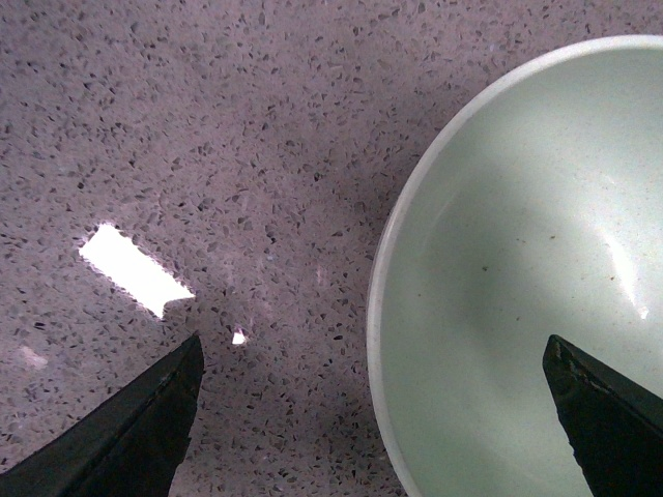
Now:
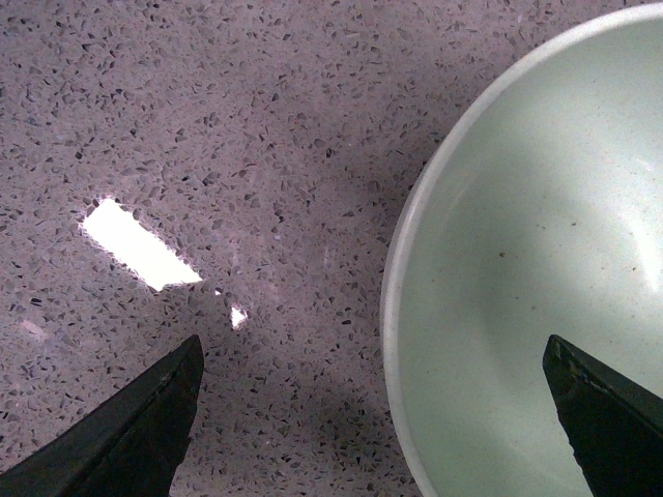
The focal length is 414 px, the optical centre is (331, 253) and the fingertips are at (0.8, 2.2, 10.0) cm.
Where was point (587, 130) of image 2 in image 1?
[558, 150]
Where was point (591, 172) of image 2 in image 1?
[565, 188]
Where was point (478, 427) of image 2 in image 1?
[466, 437]
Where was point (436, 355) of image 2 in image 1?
[424, 367]
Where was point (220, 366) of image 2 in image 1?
[217, 383]
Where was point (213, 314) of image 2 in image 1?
[210, 333]
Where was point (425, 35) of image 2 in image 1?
[404, 65]
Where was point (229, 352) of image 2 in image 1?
[225, 369]
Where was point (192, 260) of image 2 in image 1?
[188, 281]
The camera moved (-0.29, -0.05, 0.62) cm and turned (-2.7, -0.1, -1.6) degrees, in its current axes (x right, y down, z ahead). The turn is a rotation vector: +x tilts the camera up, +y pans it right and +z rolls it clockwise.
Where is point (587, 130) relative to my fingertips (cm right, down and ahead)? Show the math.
Match in image 1: (558, 150)
Lens distortion: small
Without the rotation = (558, 150) rotated by (2.7, 0.1, 1.6) degrees = (565, 135)
Shift in x = 565 - 587 = -22 px
Pixels from centre = 565 - 331 = 234 px
Depth = (focal length * move right - pixels from centre * move ahead) / shift = (414 * (-0.29) - 234 * 0.62) / (-22) = (-120.06 - 145.08) / (-22) = -265.14 / (-22) = 12.1 cm
Right of the camera = (x - centre x) * depth / focal length = (587 - 331) * 12.1 / 414 = 7.5 cm
Down from the camera = (y - centre y) * depth / focal length = (130 - 253) * 12.1 / 414 = -3.6 cm
From the fingertips = (right, down, depth) - fingertips = (7.5, -3.6, 12.1) - (0.8, 2.2, 10.0) = (6.7, -5.8, 2.1) cm
Would closing now pinch that exact spot? no
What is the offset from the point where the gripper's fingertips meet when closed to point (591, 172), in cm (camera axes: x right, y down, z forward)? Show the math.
Match in image 1: (565, 188)
Lens distortion: small
Without the rotation = (565, 188) rotated by (2.7, 0.1, 1.6) degrees = (570, 174)
Shift in x = 570 - 591 = -21 px
Pixels from centre = 570 - 331 = 239 px
Depth = (focal length * move right - pixels from centre * move ahead) / shift = (414 * (-0.29) - 239 * 0.62) / (-21) = (-120.06 - 148.18) / (-21) = -268.24 / (-21) = 12.8 cm
Right of the camera = (x - centre x) * depth / focal length = (591 - 331) * 12.8 / 414 = 8.0 cm
Down from the camera = (y - centre y) * depth / focal length = (172 - 253) * 12.8 / 414 = -2.5 cm
From the fingertips = (right, down, depth) - fingertips = (8.0, -2.5, 12.8) - (0.8, 2.2, 10.0) = (7.2, -4.7, 2.8) cm
Would closing now pinch that exact spot? no
